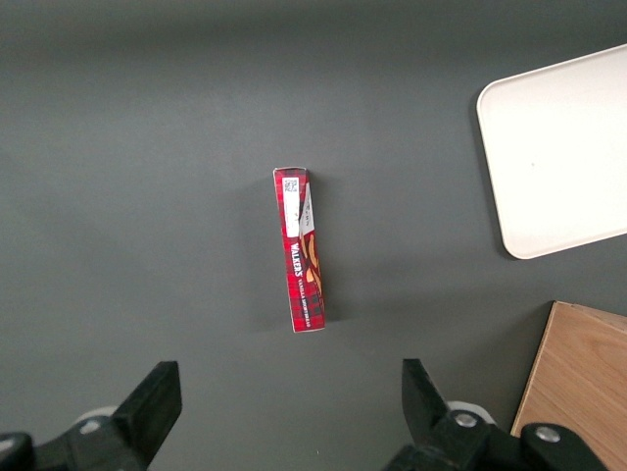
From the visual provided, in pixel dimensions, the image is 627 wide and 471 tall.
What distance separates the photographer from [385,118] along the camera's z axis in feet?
1.81

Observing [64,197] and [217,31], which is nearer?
[217,31]

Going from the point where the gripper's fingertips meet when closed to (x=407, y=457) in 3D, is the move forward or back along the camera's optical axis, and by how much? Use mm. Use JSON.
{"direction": "back", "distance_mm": 81}

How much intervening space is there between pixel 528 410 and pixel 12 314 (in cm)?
82.6

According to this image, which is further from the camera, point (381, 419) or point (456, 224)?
point (381, 419)

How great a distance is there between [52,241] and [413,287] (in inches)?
22.14

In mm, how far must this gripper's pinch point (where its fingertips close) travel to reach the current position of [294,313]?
331

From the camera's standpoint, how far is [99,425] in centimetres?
10.4

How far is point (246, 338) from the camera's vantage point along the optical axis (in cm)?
60.3

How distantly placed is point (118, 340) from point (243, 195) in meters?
0.31

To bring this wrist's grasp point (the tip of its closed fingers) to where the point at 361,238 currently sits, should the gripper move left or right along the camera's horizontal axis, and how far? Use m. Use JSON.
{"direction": "right", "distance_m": 0.080}

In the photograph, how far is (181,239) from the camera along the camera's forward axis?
580 mm

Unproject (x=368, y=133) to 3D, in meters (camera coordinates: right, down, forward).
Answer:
(0.077, -0.156, 0.555)

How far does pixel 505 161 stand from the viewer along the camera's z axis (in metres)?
0.56

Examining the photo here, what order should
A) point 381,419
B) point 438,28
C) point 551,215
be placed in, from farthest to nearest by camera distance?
point 381,419 > point 551,215 > point 438,28

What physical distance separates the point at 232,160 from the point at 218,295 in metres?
0.21

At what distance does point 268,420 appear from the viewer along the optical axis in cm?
62.4

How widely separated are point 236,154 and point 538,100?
44.4 cm

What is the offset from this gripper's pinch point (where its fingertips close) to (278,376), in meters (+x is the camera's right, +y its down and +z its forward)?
(-0.048, 0.166, 0.449)

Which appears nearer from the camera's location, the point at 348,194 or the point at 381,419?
the point at 348,194

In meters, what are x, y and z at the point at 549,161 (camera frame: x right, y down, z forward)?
(0.343, -0.117, 0.556)

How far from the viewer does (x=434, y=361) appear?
607mm

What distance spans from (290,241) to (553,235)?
404 mm

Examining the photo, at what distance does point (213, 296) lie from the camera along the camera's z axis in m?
0.59

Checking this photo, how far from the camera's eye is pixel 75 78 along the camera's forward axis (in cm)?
54.6

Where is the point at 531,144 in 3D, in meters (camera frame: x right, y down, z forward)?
(0.315, -0.140, 0.553)

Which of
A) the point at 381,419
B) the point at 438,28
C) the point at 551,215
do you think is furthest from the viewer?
the point at 381,419
